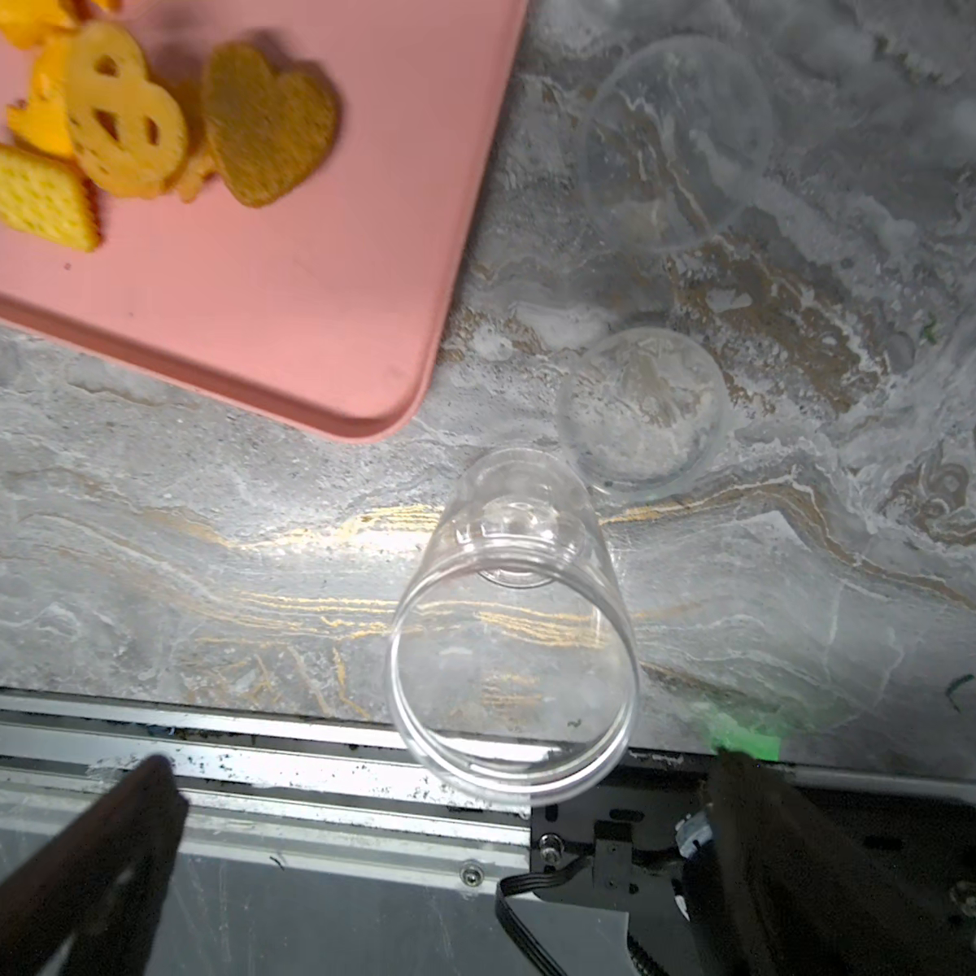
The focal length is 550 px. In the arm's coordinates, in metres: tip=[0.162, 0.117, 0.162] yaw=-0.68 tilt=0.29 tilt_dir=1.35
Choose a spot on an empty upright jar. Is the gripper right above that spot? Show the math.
Empty upright jar: pixel (511, 625)
Going straight down, the gripper lands at: (500, 524)
Offset right in the picture ≈ 0.006 m
Offset up in the picture ≈ -0.047 m
Picture right, in the arm's axes = (cos(yaw), sin(yaw)) = (cos(-0.68), sin(-0.68)) = (0.778, -0.629)
Picture up, in the arm's axes = (-sin(yaw), cos(yaw)) = (0.629, 0.778)
Move = offset right × picture right + offset up × picture up = 0.006 × (0.778, -0.629) + (-0.047) × (0.629, 0.778) = (-0.025, -0.040) m
Goal = tip + move = (0.162, 0.117) + (-0.025, -0.040) = (0.137, 0.077) m
Length of the move = √((-0.025)² + (-0.040)²) = 0.047 m
Lined up (within 0.02 m)? 0.047 ≥ 0.02, so no
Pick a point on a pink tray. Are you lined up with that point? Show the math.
Pink tray: pixel (243, 312)
Going straight down, the gripper lands at: (500, 524)
Offset right in the picture ≈ -0.115 m
Offset up in the picture ≈ 0.086 m
Picture right, in the arm's axes = (cos(yaw), sin(yaw)) = (cos(-0.68), sin(-0.68)) = (0.778, -0.629)
Picture up, in the arm's axes = (-sin(yaw), cos(yaw)) = (0.629, 0.778)
Move = offset right × picture right + offset up × picture up = -0.115 × (0.778, -0.629) + 0.086 × (0.629, 0.778) = (-0.035, 0.139) m
Goal = tip + move = (0.162, 0.117) + (-0.035, 0.139) = (0.127, 0.256) m
Length of the move = √((-0.035)² + 0.139²) = 0.143 m
Lined up (within 0.02 m)? 0.143 ≥ 0.02, so no
